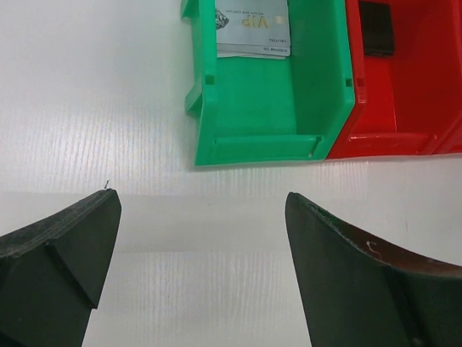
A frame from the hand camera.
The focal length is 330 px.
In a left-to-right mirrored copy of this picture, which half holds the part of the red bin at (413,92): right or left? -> left
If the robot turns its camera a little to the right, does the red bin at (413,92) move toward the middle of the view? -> yes
